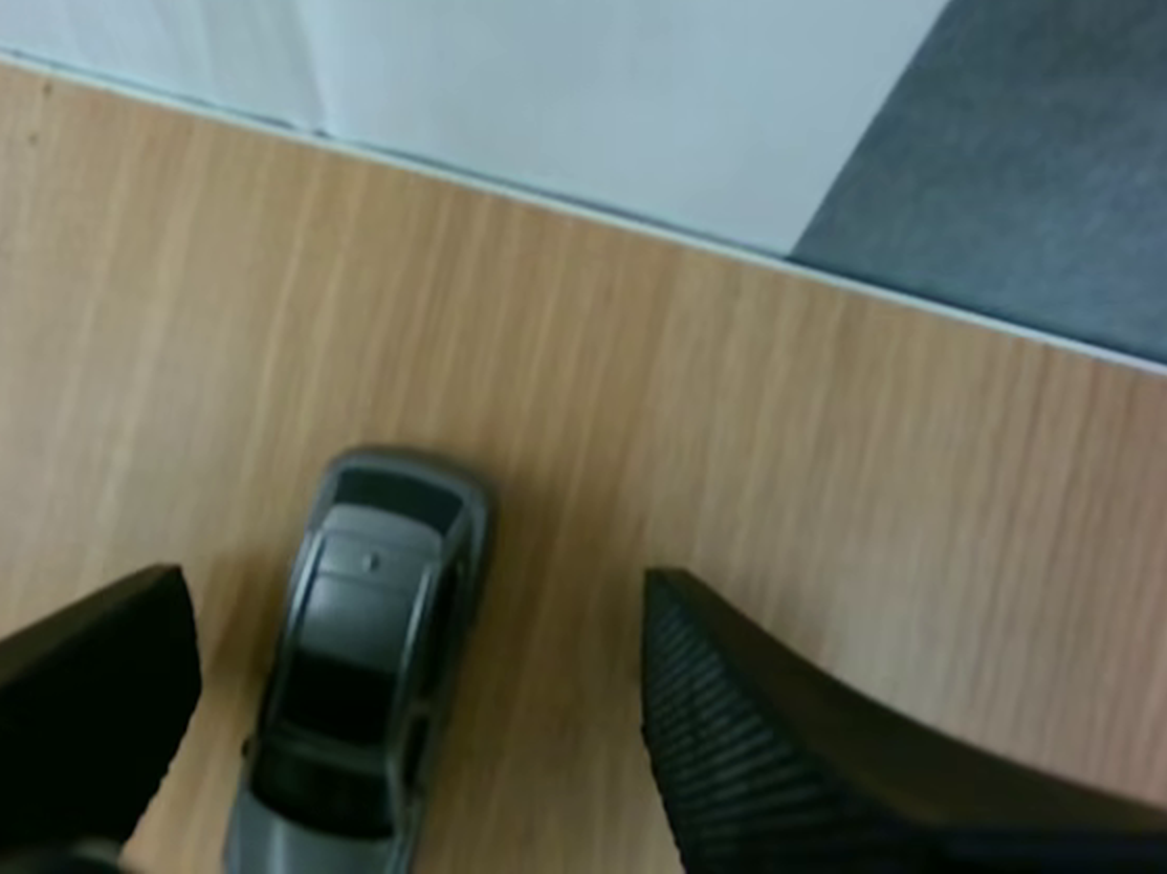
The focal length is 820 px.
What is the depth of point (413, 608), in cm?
10.3
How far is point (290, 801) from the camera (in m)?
0.102
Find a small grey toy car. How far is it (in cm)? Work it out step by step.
Pixel: (359, 665)
Edges: (277, 652), (449, 696)
Span in pixels = sqrt((449 - 277)^2 + (696 - 652)^2) = 178 px
True span ≈ 2.3 cm
Depth = focal length * true span / span in pixels = 820 * 2.3 / 178 = 10.6 cm
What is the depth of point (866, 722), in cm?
6.9
